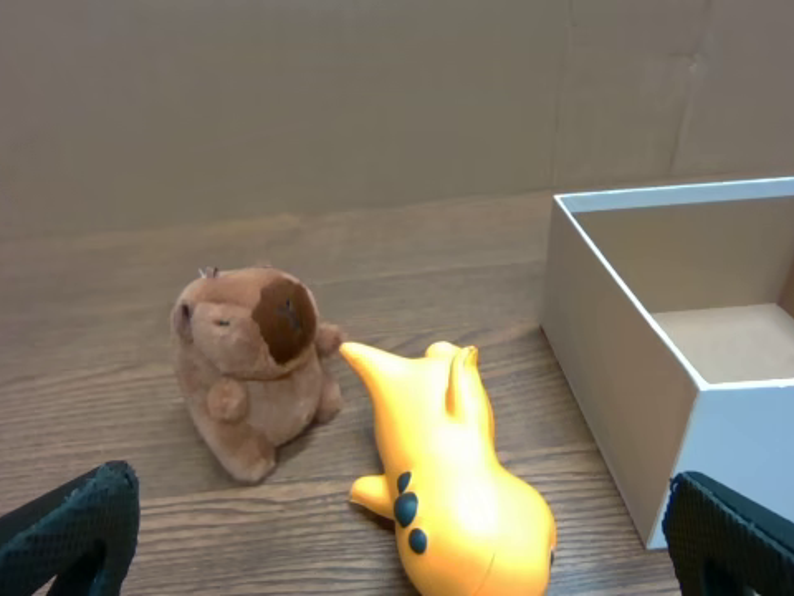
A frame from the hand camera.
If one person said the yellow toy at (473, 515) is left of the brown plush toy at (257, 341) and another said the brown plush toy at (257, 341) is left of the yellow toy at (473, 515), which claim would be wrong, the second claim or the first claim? the first claim
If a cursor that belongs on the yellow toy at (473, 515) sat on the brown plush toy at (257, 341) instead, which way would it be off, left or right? left
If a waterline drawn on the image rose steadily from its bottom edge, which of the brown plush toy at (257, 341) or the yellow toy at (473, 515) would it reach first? the yellow toy
